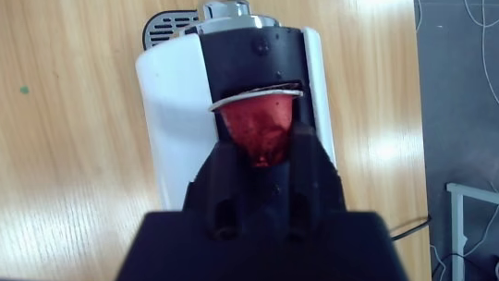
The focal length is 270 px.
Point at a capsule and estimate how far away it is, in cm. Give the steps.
Location: (261, 126)
Opposite edges: (257, 92), (263, 167)
Apparent size = √((263 − 257)² + (167 − 92)²) = 75 px
Physical size ≈ 2.8 cm
Distance from the camera = focal length × physical size ÷ apparent size = 270 × 2.8 ÷ 75 = 10.1 cm
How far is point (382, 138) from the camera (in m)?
0.430
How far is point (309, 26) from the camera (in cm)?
36.6
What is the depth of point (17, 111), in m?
0.260
